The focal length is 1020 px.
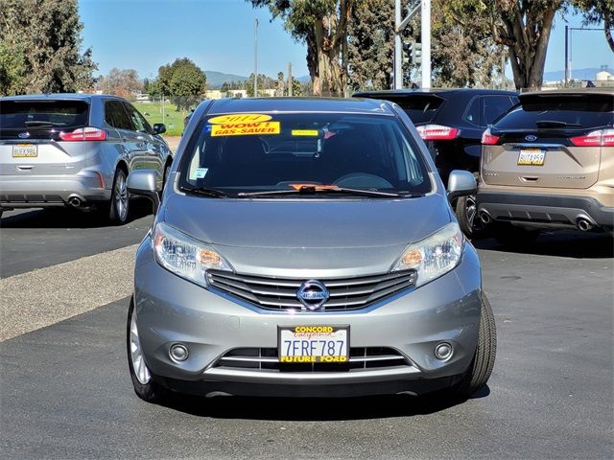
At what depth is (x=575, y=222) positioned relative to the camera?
407 inches

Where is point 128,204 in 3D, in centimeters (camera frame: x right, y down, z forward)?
(-255, -36, 1459)

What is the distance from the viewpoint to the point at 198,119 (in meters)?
6.29

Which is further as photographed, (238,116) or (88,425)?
(238,116)

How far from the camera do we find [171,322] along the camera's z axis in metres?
4.88

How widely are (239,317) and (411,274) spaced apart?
0.85 m

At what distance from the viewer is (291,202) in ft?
18.0

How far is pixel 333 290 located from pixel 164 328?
835 mm

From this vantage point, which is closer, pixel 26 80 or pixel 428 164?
pixel 428 164

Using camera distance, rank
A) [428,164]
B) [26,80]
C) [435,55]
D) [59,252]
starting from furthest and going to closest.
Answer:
[435,55]
[26,80]
[59,252]
[428,164]

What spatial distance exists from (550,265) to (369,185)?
5.20 metres

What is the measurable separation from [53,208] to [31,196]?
10.9 ft

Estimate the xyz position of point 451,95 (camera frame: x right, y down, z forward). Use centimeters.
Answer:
(178, -166, 1265)

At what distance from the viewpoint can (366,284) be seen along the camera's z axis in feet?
15.8

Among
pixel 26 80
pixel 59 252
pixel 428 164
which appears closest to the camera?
pixel 428 164

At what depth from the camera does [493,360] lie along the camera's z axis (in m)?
5.48

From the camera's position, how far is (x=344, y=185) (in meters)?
5.91

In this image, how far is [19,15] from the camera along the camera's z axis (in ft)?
196

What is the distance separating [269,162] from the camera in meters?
6.07

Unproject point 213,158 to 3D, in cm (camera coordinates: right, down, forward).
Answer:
(-55, -42, 607)

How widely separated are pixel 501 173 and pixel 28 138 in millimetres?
6141

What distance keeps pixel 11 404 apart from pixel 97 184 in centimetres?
820
